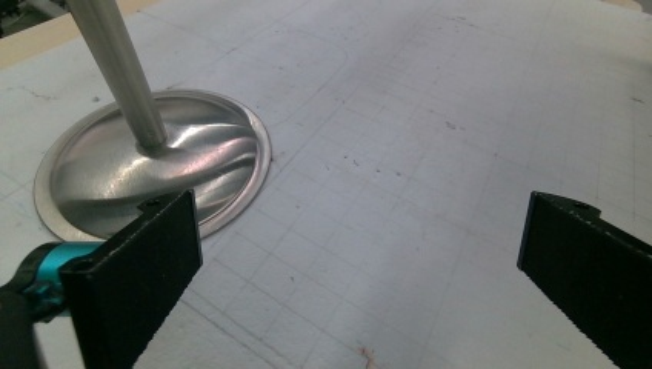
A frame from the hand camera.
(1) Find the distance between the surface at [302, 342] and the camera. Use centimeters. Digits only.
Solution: 16.3
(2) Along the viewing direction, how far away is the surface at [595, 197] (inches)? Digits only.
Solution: 9.2
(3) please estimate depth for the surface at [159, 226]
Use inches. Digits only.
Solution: 3.1
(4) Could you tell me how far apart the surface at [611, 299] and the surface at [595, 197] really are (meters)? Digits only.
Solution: 0.216
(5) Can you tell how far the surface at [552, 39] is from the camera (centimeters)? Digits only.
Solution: 37.7
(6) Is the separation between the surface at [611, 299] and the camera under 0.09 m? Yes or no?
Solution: yes
